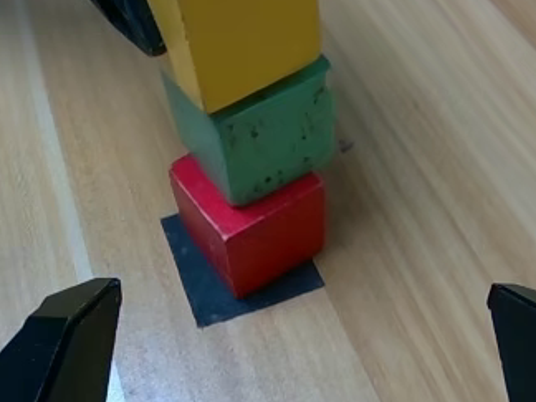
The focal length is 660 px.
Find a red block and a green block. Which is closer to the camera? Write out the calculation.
Red block: at (257, 240), depth ≈ 22.1 cm
Green block: at (272, 136), depth ≈ 19.8 cm
Compare the depths: 19.8 < 22.1
Closer to the camera: green block
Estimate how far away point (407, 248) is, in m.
0.247
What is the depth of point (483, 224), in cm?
25.0
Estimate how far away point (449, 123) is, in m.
0.281
